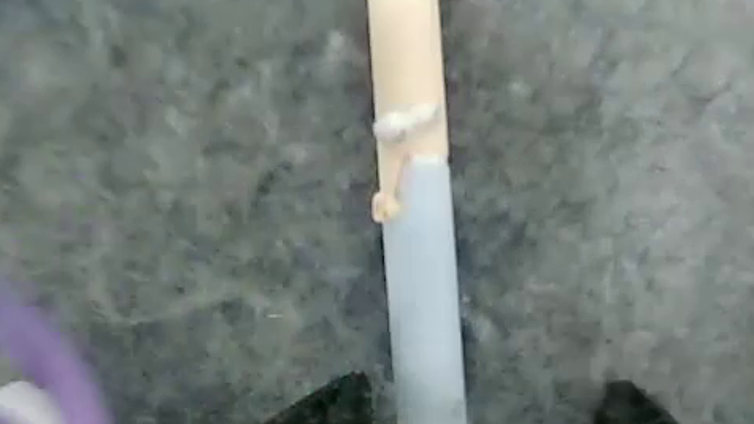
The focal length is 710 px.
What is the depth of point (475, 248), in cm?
13.6
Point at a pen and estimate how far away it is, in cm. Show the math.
Position in the image: (424, 299)
Edge pixels: (383, 241), (454, 236)
Span in pixels = √((454 - 383)² + (241 - 236)²) = 71 px
Actual span ≈ 1.3 cm
Depth = focal length · actual span / span in pixels = 710 · 1.3 / 71 = 13.0 cm
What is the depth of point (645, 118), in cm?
13.5
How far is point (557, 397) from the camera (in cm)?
13.4
